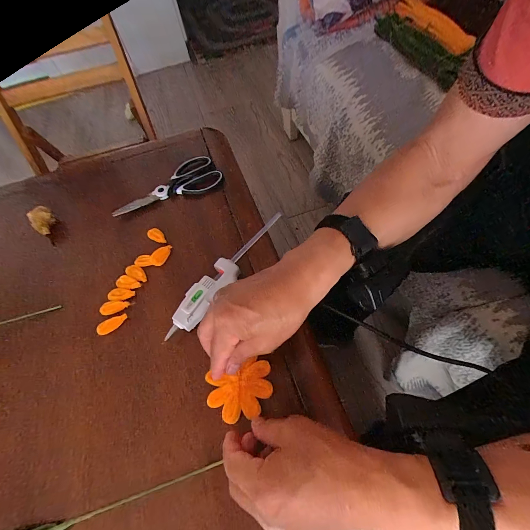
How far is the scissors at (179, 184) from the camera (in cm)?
49.6
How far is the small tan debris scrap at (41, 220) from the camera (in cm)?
46.6
